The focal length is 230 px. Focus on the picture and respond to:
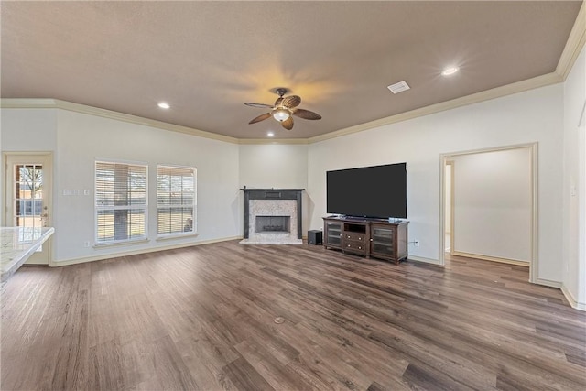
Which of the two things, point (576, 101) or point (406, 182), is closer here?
point (576, 101)

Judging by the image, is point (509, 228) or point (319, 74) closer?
point (319, 74)

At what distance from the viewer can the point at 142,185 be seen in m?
5.07

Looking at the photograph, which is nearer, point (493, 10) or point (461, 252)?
point (493, 10)

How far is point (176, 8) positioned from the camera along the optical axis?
6.65 feet

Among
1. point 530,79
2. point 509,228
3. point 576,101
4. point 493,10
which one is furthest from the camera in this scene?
point 509,228

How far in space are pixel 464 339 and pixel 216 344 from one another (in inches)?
86.5

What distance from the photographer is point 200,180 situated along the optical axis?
594 centimetres

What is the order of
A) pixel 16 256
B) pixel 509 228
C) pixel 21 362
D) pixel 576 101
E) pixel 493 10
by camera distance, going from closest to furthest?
pixel 16 256 < pixel 21 362 < pixel 493 10 < pixel 576 101 < pixel 509 228

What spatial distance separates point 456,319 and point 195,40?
159 inches

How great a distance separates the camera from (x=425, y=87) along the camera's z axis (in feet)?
11.5

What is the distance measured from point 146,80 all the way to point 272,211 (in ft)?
14.2

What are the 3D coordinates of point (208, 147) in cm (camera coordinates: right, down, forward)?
(-226, -127, 607)

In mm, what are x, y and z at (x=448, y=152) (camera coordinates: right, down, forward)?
(2799, -776, 4094)

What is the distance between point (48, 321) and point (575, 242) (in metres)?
5.84

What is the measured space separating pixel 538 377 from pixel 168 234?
239 inches

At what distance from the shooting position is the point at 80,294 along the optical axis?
2.94 m

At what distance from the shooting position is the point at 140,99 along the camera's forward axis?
397 cm

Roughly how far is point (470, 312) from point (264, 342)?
2.25 metres

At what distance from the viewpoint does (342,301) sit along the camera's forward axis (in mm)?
2738

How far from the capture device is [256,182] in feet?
22.0

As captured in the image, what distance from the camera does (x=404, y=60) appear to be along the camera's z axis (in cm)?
282

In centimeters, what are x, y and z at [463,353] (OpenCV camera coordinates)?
(139, 129, 185)
